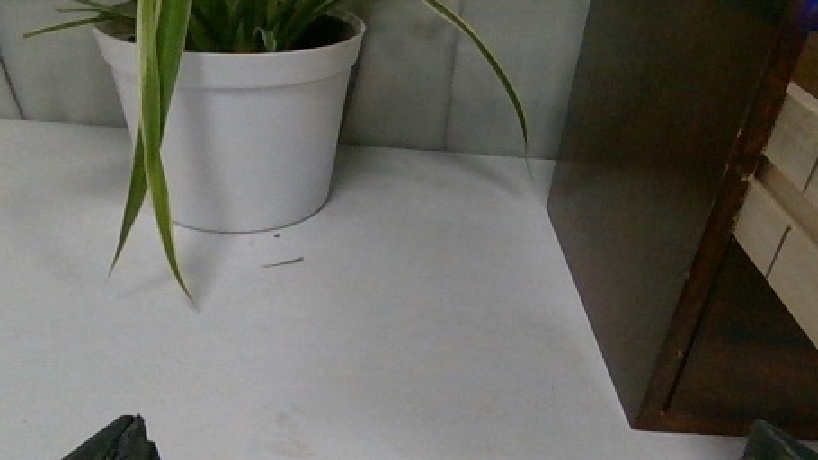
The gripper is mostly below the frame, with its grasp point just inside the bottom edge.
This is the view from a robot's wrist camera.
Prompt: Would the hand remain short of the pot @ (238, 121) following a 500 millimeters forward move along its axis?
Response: No.

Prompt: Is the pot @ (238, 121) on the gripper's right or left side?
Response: Easy: left.

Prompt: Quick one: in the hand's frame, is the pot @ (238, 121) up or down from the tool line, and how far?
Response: Move the gripper 54 millimeters down.

